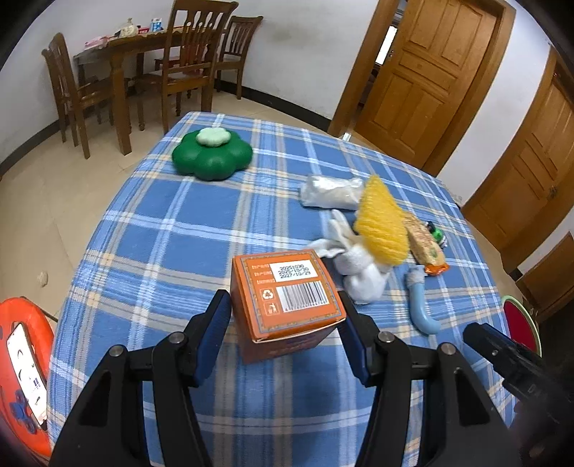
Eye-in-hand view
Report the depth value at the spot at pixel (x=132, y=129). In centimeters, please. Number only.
121.3
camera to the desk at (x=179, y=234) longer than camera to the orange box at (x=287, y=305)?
yes
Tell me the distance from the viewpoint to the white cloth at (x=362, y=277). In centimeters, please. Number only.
15.8
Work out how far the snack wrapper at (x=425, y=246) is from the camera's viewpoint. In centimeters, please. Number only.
21.2
